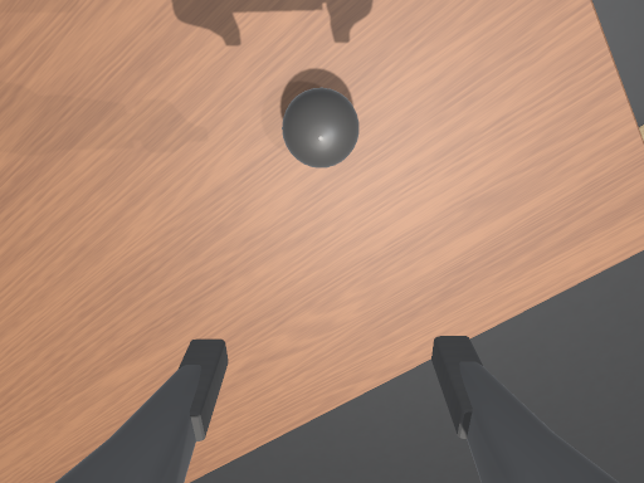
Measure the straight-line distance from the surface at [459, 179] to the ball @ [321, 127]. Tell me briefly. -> roughly 0.143m
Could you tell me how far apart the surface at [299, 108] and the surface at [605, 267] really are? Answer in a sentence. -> It comes to 0.333m.
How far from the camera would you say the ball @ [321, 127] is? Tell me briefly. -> Somewhere near 0.264m.
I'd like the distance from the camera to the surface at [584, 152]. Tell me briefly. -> Depth: 0.330m.
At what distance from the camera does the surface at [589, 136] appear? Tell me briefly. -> Roughly 0.324m.
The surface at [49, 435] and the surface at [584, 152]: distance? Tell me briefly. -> Straight line: 0.668m.
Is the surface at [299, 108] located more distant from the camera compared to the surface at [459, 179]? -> no
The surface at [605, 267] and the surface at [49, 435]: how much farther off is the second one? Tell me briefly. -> Looks like 0.115m.
